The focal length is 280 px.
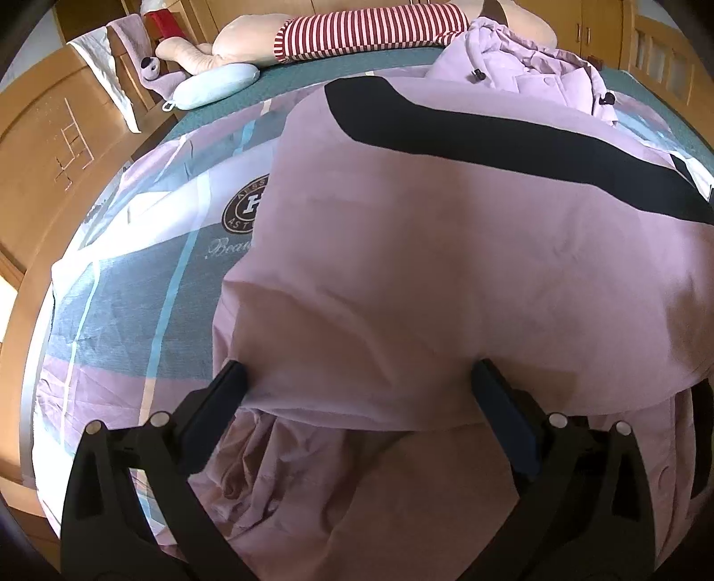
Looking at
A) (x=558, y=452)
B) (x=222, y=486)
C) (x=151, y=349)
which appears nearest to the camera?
(x=558, y=452)

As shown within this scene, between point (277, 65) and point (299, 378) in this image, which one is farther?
point (277, 65)

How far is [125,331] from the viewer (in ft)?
0.652

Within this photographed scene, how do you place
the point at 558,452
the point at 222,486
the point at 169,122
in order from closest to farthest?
the point at 558,452
the point at 222,486
the point at 169,122

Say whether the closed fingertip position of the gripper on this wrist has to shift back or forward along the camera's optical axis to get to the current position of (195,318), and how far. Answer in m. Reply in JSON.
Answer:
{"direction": "forward", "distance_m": 0.058}

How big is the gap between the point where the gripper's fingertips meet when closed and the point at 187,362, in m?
0.132

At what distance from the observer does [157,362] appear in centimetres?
17.5

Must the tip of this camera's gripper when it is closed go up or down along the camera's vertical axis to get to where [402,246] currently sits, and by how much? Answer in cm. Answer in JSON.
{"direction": "up", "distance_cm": 5.0}

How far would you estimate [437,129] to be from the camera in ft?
0.367

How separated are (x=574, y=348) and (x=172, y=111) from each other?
0.982 metres

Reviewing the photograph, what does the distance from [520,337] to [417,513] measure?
7.9 cm

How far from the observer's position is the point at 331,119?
0.429 ft

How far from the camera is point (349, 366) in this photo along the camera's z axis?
0.099 meters

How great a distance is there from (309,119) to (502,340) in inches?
5.99

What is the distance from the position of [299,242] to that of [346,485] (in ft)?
0.337

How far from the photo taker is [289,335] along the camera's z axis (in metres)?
0.105

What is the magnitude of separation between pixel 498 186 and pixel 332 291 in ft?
0.268

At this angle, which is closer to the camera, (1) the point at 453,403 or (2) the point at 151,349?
(1) the point at 453,403

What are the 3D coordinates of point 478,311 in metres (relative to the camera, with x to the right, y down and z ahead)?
(0.046, 0.009, 0.097)

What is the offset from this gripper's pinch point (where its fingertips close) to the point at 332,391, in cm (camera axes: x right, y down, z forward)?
(-0.9, 0.4, -3.3)

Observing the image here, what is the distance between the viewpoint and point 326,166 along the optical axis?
4.76 inches

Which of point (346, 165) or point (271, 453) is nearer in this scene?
point (271, 453)

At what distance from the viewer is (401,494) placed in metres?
0.084

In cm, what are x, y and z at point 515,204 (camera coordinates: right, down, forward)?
(6.5, -3.4, 9.6)

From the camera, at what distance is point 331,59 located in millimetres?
572

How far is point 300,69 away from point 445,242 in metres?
0.762

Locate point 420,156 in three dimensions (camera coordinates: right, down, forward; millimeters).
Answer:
(27, -57, 108)
